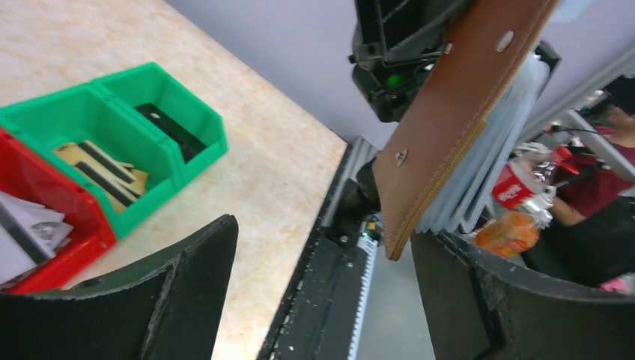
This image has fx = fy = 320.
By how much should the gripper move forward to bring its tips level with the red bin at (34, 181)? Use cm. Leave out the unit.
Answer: 14.3
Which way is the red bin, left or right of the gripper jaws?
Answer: left
